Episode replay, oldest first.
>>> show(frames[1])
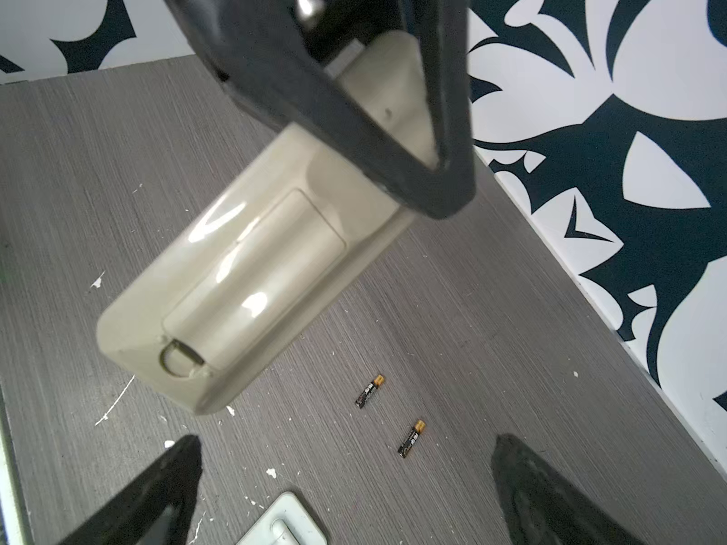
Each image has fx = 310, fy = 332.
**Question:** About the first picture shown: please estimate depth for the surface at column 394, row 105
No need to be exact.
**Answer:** 90 mm

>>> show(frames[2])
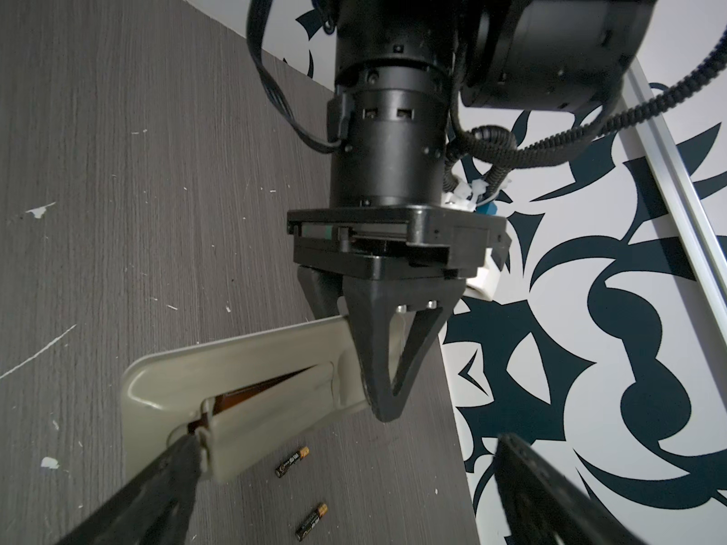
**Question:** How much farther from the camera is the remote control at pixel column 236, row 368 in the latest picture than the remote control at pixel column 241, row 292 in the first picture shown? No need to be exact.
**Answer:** 22 mm

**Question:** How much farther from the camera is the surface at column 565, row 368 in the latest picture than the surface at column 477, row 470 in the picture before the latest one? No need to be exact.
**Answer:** 180 mm

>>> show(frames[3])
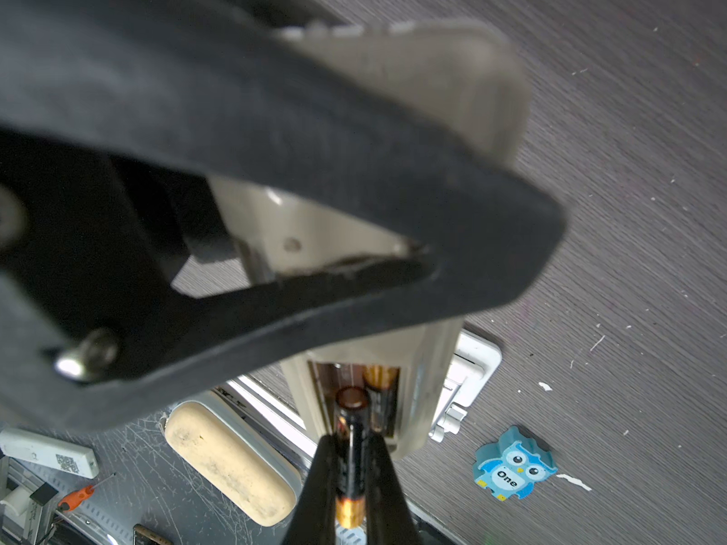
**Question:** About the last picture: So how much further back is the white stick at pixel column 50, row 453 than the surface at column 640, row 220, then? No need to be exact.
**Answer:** 237 mm

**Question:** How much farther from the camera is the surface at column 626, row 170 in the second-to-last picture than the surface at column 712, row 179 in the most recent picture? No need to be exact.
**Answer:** 289 mm

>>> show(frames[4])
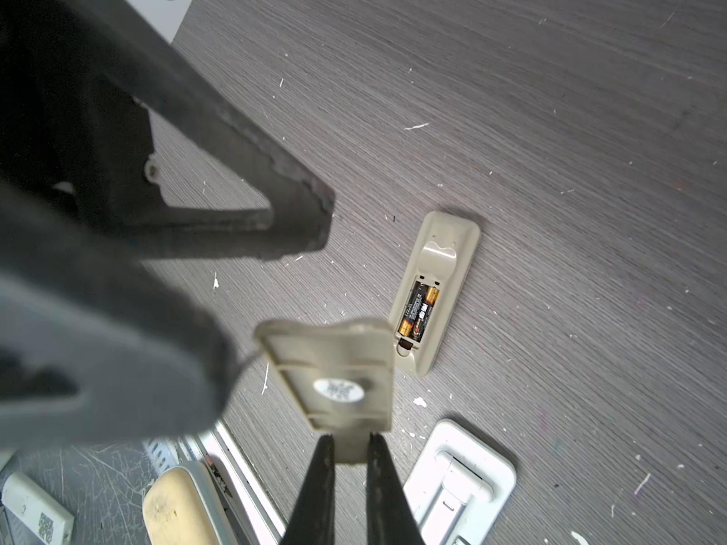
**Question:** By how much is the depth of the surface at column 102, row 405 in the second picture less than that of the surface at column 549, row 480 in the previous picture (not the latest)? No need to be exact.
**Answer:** 75 mm

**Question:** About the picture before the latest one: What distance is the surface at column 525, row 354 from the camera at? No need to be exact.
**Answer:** 285 mm

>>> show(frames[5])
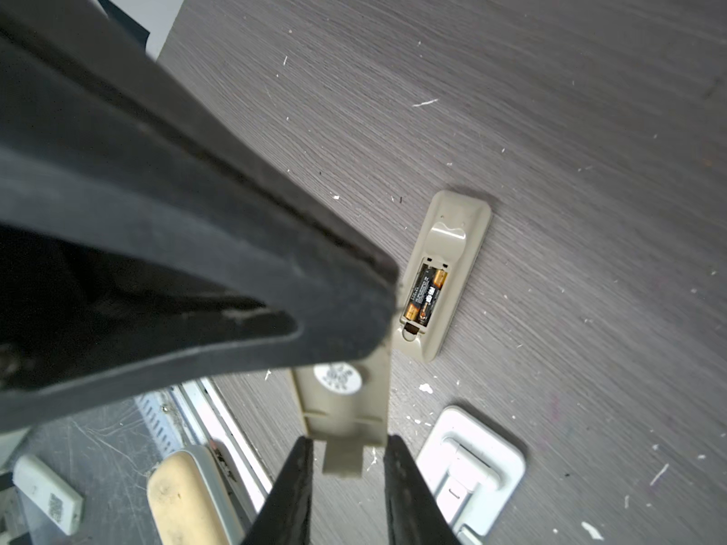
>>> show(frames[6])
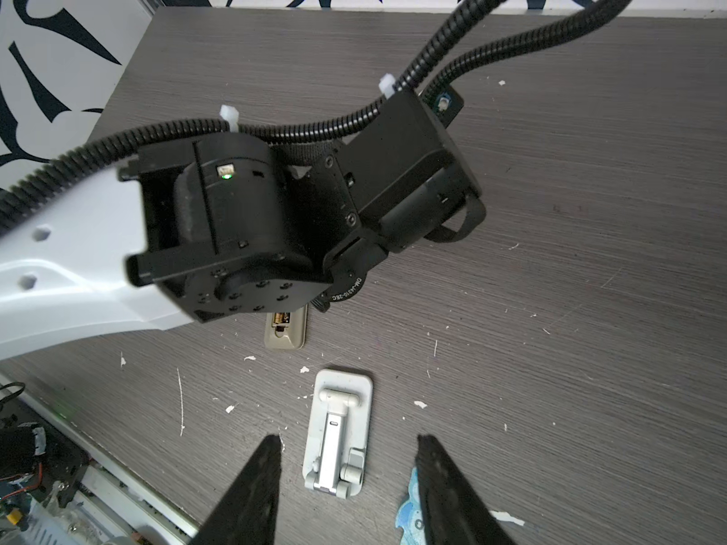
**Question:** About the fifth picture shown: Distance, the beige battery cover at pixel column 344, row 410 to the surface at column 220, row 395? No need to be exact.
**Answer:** 350 mm

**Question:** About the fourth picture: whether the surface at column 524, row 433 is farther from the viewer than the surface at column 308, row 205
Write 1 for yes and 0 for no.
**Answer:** 1

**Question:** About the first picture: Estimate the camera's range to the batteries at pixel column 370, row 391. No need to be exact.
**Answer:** 358 mm

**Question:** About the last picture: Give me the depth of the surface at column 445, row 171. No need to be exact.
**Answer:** 149 mm

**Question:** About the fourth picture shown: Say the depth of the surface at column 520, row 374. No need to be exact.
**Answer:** 248 mm

